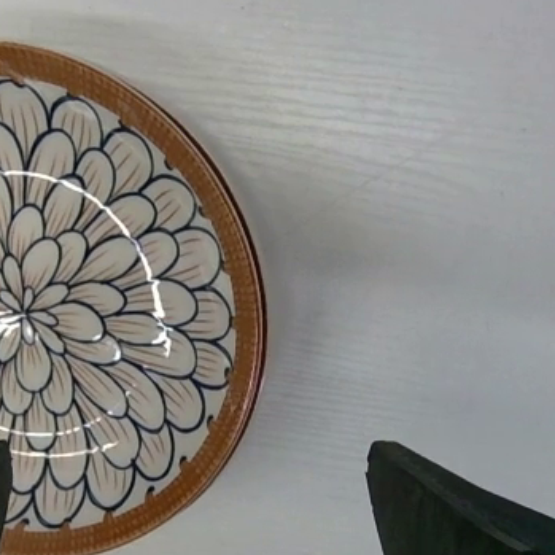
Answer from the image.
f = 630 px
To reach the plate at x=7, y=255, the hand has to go left.
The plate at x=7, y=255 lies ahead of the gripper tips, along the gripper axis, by 12.7 cm.
